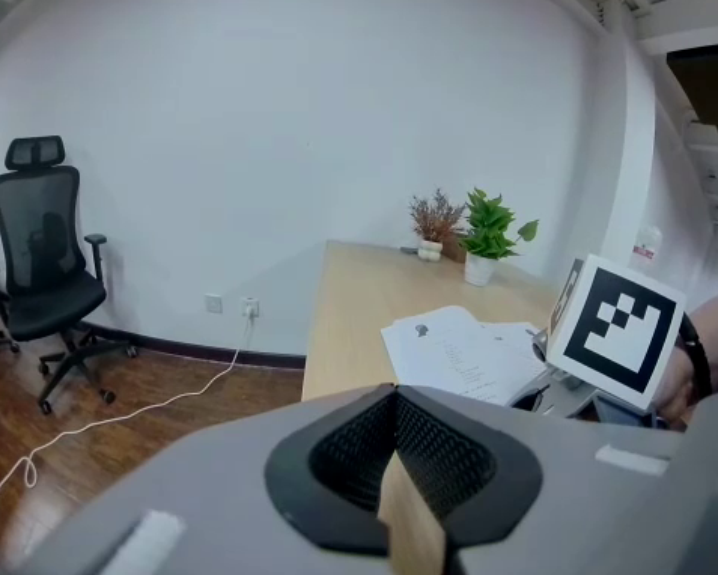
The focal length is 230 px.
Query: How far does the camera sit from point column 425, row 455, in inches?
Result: about 3 inches
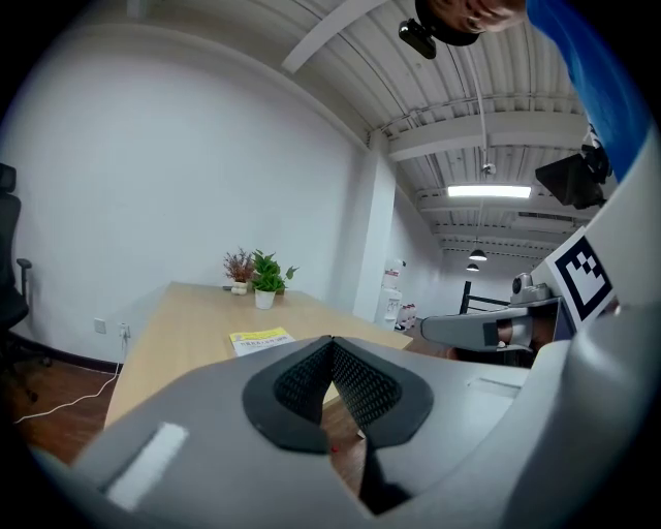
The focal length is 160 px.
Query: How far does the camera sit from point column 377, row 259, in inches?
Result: about 72 inches
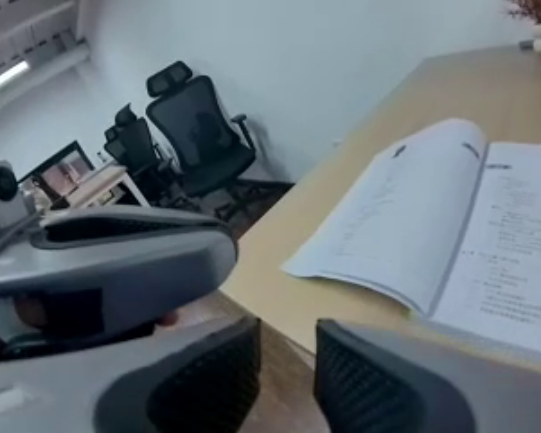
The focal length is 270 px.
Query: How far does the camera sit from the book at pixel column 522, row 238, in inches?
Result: about 7 inches
